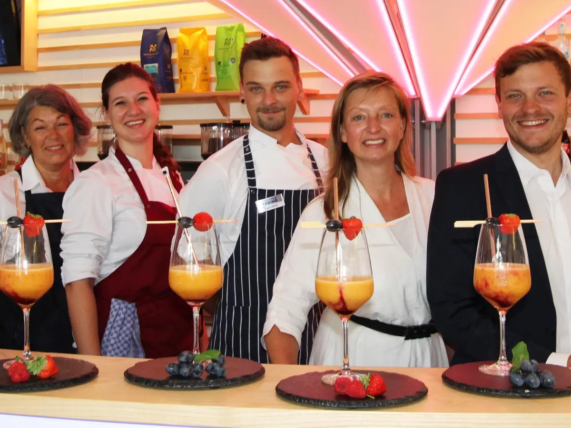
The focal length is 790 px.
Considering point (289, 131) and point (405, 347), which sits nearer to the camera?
point (405, 347)

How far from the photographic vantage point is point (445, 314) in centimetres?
217

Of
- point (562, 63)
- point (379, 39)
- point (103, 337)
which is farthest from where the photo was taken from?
point (103, 337)

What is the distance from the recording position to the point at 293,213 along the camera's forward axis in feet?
9.43

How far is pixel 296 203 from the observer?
9.46 feet

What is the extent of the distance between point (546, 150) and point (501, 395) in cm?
96

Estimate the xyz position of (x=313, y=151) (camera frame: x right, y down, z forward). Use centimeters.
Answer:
(11, -24, 306)

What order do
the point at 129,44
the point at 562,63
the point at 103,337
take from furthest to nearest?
the point at 129,44 > the point at 103,337 > the point at 562,63

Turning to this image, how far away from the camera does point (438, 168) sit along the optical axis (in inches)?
132

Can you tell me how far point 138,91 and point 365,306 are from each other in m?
1.35

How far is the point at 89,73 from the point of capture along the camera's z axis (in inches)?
245

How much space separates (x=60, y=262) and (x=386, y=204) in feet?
4.40

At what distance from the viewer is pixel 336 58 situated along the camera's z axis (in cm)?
195

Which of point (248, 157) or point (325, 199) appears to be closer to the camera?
point (325, 199)

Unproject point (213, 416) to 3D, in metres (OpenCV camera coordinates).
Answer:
(-0.14, 0.39, 1.51)

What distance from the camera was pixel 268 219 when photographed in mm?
2840

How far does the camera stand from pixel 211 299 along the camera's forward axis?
127 inches

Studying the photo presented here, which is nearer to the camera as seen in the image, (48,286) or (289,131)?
(48,286)

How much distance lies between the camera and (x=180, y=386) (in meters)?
1.64

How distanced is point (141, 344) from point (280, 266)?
27.6 inches

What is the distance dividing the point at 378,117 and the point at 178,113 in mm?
3564

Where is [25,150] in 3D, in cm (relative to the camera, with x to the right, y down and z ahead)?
(-109, -27, 333)

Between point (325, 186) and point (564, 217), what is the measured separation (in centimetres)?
75
